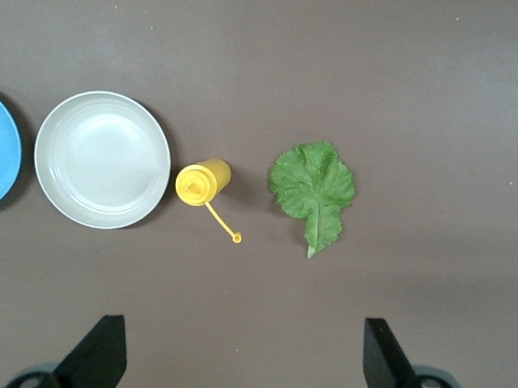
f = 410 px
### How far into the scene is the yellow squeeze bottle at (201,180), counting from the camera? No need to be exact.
approximately 45 cm

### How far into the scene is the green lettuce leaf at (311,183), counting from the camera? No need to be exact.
approximately 59 cm

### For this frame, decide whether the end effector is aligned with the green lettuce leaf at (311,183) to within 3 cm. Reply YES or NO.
NO

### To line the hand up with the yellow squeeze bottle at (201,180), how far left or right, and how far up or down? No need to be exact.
left by 7 cm, then up by 3 cm

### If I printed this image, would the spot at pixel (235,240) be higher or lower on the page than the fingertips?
higher

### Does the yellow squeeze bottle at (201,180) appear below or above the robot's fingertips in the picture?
above

